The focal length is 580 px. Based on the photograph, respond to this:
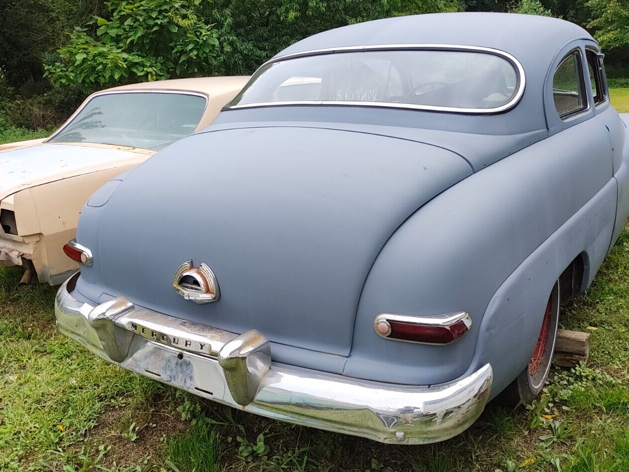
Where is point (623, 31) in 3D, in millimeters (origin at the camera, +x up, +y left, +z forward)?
(9708, -14706, 27991)

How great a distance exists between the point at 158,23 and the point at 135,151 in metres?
5.22

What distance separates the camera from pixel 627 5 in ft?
94.0

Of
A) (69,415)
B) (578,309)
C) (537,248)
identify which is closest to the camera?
(537,248)

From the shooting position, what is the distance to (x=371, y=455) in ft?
7.38

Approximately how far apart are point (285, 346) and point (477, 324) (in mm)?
601

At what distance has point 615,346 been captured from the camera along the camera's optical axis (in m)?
2.93

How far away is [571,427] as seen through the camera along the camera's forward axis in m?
2.34

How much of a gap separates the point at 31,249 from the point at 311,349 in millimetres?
1997

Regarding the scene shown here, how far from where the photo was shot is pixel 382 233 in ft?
5.77

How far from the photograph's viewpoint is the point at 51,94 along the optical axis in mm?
16724

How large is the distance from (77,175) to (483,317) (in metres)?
2.46

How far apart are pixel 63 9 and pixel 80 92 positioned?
2823 mm

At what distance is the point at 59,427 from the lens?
8.28 ft

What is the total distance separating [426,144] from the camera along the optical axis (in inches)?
85.6

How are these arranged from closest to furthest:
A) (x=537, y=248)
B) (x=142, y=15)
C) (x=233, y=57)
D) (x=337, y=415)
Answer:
(x=337, y=415), (x=537, y=248), (x=142, y=15), (x=233, y=57)

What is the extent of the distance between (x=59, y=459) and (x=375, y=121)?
1897mm

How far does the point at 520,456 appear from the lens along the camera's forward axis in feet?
7.22

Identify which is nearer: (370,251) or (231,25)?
(370,251)

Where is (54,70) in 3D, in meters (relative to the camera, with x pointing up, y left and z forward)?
(2.44, 3.85, 8.61)

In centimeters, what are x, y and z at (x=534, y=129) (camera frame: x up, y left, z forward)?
(45, -93, 247)

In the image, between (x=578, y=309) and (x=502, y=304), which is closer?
(x=502, y=304)
